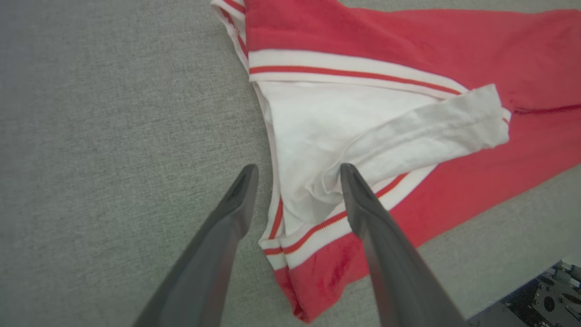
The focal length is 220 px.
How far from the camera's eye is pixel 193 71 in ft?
0.452

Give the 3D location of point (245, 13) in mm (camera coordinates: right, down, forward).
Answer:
(-27, -83, 127)

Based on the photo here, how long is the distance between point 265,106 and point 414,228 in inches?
4.68

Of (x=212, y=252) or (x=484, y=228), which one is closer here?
(x=212, y=252)

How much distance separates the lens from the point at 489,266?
14.8cm

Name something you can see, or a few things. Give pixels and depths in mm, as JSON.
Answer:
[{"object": "white sleeve", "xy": [345, 122], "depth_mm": 124}]

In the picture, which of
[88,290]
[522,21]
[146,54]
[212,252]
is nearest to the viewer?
[212,252]

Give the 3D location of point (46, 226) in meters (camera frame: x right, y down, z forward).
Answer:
(-0.131, 0.038, 0.110)

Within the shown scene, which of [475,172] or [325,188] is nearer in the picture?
[325,188]

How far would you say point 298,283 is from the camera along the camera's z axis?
0.365ft

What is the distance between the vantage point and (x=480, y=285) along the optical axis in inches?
5.69

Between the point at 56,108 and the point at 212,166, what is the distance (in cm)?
9.9

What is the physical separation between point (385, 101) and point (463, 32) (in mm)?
102

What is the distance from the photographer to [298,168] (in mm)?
119

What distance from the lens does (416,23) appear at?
0.511 ft

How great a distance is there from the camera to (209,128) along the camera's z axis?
0.432 ft

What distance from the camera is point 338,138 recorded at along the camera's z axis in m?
0.122

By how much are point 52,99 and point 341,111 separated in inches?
6.72
